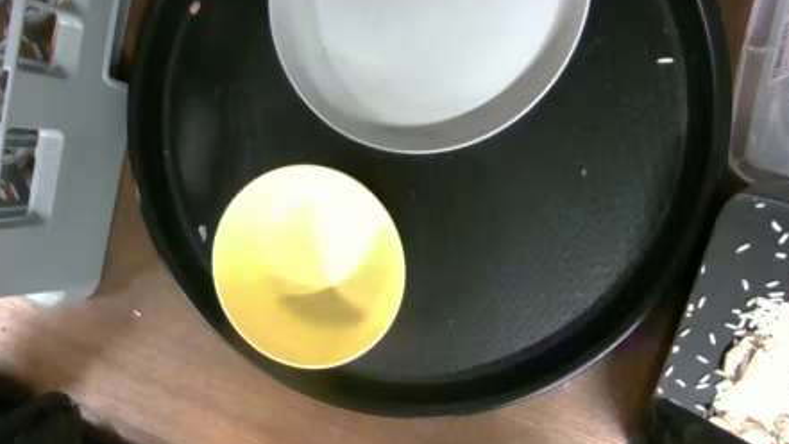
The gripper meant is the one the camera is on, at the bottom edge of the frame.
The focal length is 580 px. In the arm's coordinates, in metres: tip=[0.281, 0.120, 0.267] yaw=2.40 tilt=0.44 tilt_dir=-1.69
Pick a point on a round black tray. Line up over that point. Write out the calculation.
Round black tray: at (550, 215)
Where the gripper would land: (475, 237)
Offset right in the image ≈ 0.044 m
Offset up in the image ≈ 0.014 m
Image right, in the arm's axes = (cos(yaw), sin(yaw)) = (cos(2.40), sin(2.40)) = (-0.737, 0.675)
Image up, in the arm's axes = (-sin(yaw), cos(yaw)) = (-0.675, -0.737)
Move = offset right × image right + offset up × image up = 0.044 × (-0.737, 0.675) + 0.014 × (-0.675, -0.737) = (-0.042, 0.019) m
New position = tip + move = (0.281, 0.120) + (-0.042, 0.019) = (0.239, 0.139) m
Length of the move = √((-0.042)² + 0.019²) = 0.046 m
Lined up already (within 0.02 m)? 0.046 ≥ 0.02, so no
